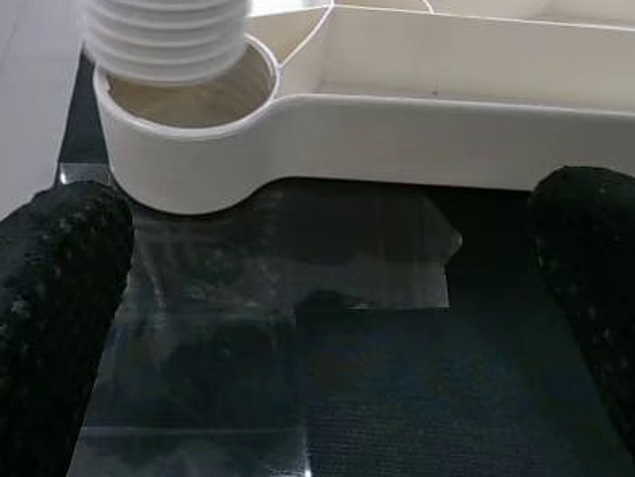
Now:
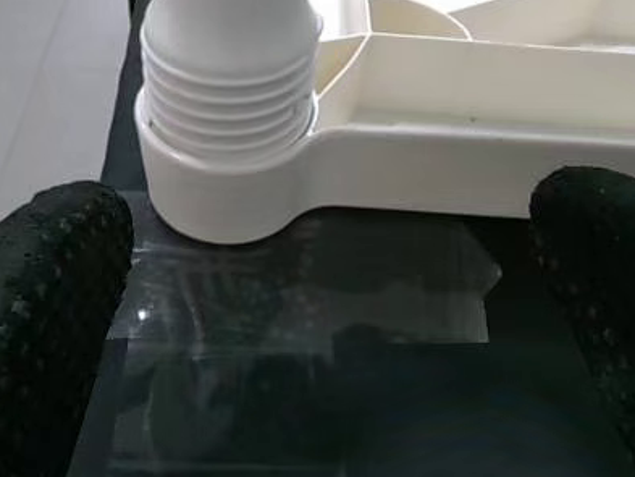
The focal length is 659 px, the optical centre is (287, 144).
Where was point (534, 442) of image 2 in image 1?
[492, 400]
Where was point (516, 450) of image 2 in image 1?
[475, 408]
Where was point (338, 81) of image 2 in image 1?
[300, 51]
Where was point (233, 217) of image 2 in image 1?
[195, 187]
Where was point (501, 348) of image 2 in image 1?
[461, 313]
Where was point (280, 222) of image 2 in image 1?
[243, 192]
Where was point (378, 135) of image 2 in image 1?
[340, 103]
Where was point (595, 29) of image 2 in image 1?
[555, 6]
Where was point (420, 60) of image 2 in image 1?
[383, 32]
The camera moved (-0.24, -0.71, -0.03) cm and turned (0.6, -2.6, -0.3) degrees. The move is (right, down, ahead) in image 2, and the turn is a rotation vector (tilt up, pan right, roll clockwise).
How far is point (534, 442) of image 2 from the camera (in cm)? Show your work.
In image 1: (492, 400)
Lens distortion: small
Without the rotation = (492, 400) rotated by (-0.6, 2.6, 0.3) degrees = (525, 413)
Disparity in y = 413 - 442 = -29 px
Pixels from centre = 413 - 144 = 269 px
Depth = (focal length * move down - pixels from centre * move ahead) / disparity = (659 * (-0.71) - 269 * (-0.03)) / (-29) = (-467.89 - (-8.07)) / (-29) = -459.82 / (-29) = 15.9 cm
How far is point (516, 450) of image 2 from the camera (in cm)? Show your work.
In image 1: (475, 408)
Lens distortion: small
Without the rotation = (475, 408) rotated by (-0.6, 2.6, 0.3) degrees = (507, 421)
Disparity in y = 421 - 450 = -29 px
Pixels from centre = 421 - 144 = 277 px
Depth = (focal length * move down - pixels from centre * move ahead) / disparity = (659 * (-0.71) - 277 * (-0.03)) / (-29) = (-467.89 - (-8.31)) / (-29) = -459.58 / (-29) = 15.8 cm
